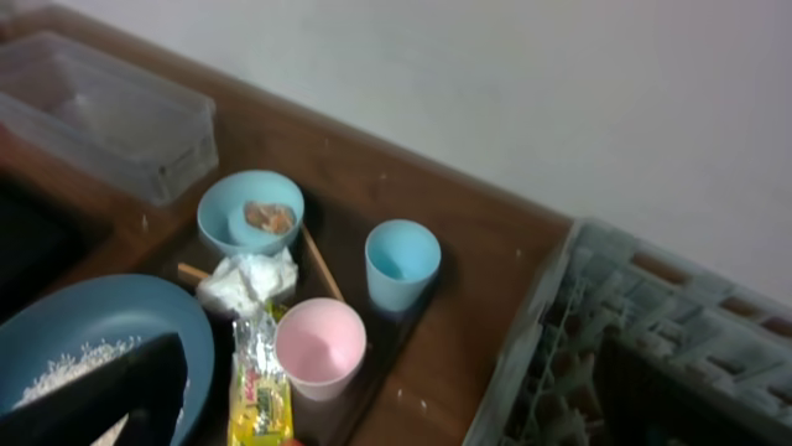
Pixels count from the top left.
The up/down offset of the brown tray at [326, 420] from the tool axis, in the gripper's own frame, is 255mm down.
The forward distance from the fingertips along the tool axis to the brown tray is 192mm.
The TCP must translate sideways to align with the brown tray, by 63mm to the left.
